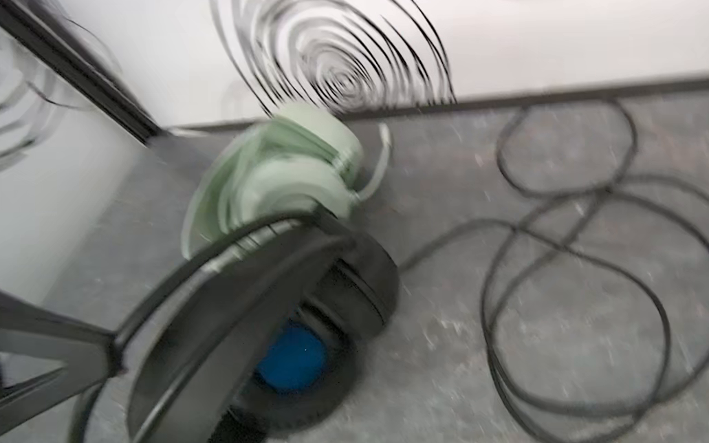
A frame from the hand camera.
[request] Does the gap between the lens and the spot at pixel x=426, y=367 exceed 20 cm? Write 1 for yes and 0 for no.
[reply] 1
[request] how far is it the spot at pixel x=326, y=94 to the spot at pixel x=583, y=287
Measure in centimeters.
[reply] 43.0
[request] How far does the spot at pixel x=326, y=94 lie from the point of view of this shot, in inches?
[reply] 25.3
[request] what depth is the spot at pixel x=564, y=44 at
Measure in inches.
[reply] 16.7
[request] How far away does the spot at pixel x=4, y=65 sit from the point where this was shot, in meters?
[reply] 0.751
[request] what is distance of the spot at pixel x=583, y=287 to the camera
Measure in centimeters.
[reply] 32.6
